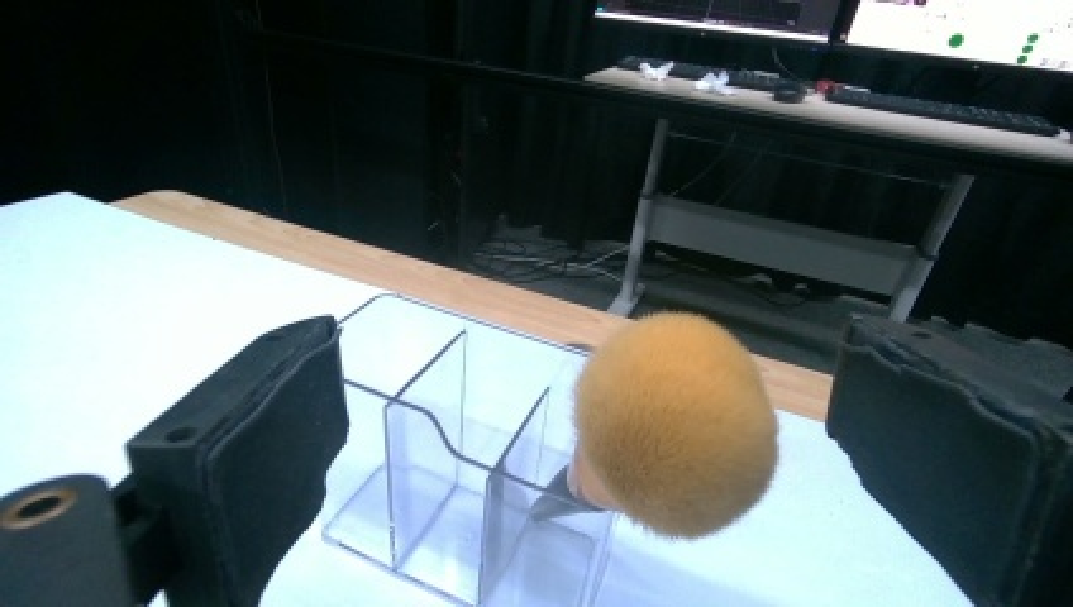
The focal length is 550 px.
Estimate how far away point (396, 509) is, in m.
0.219
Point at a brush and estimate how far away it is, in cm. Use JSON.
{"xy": [674, 423], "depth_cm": 9.9}
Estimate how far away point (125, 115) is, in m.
1.207
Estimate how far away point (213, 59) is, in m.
1.269
